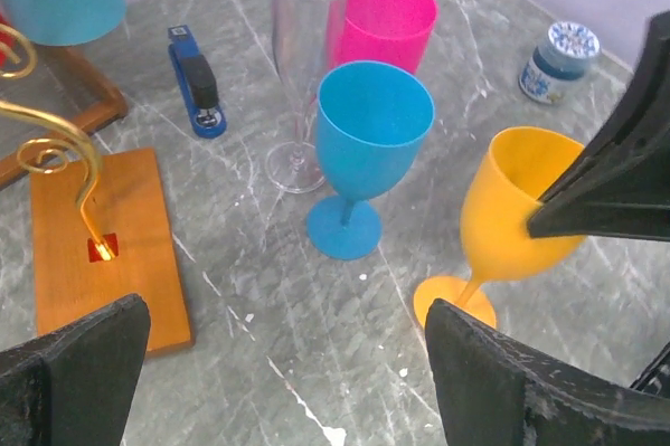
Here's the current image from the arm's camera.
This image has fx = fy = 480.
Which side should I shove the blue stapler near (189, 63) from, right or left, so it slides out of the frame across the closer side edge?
right

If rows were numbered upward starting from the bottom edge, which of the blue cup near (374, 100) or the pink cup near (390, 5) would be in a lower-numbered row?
the blue cup

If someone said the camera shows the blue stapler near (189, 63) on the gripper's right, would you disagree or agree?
disagree

